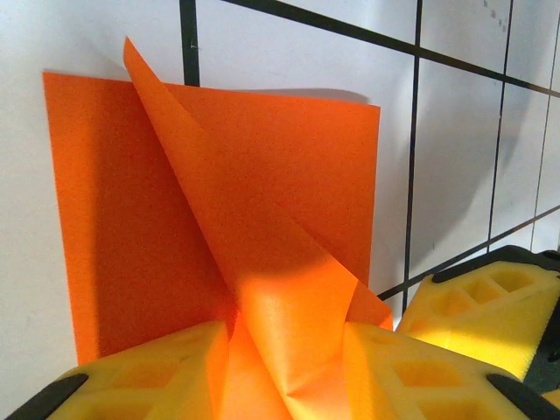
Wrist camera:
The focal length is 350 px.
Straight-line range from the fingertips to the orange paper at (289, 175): 0.046 m.
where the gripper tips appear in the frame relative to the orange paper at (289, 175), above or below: Below.
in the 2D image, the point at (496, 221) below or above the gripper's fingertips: Above.
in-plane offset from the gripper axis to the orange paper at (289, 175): Right 0.002 m, up 0.037 m.
